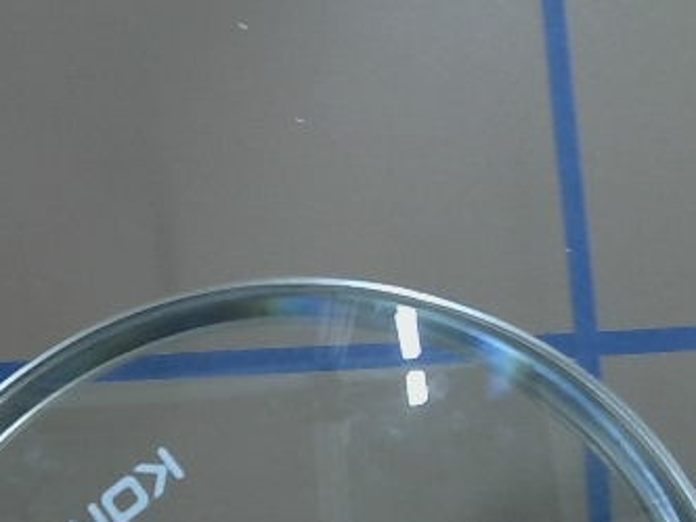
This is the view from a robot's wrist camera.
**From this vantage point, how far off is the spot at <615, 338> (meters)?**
It's 0.417 meters away.

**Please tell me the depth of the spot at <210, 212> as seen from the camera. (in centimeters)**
39.2 centimeters or so.

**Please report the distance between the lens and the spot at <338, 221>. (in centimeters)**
40.1 centimeters from the camera.

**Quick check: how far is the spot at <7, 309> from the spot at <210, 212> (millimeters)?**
Close to 89 millimeters.

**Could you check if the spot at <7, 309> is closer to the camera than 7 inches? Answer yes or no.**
no

